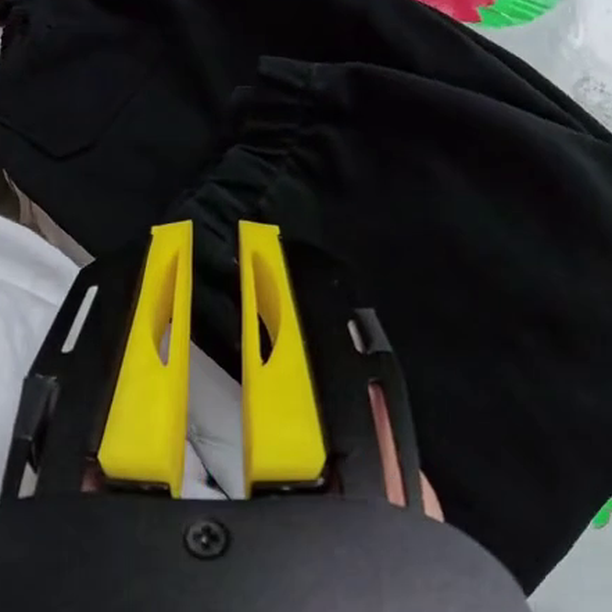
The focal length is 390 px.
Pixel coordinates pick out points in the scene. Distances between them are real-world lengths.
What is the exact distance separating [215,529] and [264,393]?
1.13 inches

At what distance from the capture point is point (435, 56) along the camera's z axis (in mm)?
216

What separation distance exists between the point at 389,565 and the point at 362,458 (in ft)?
0.068

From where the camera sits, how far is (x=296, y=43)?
24.7 cm

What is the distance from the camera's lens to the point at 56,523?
0.044 meters

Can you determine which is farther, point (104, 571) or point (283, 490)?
point (283, 490)

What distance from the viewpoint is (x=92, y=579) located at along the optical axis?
4.1 centimetres

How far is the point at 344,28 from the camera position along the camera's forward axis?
23.2cm

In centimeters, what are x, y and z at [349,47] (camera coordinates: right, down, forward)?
(4.0, -17.4, 23.6)

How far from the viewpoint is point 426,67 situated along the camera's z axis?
8.57 inches

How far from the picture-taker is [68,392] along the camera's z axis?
6.6cm

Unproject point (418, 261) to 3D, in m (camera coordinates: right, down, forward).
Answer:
(0.064, -0.023, 0.219)

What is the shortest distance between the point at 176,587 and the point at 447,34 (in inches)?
11.41

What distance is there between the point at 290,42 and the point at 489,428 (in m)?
0.283

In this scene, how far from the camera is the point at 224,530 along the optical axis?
0.051 m

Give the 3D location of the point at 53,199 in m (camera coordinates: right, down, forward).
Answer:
(-0.203, -0.084, 0.262)

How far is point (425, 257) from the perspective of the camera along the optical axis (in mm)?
218

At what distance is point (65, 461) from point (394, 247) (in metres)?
0.198

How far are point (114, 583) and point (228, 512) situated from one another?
1.9 cm
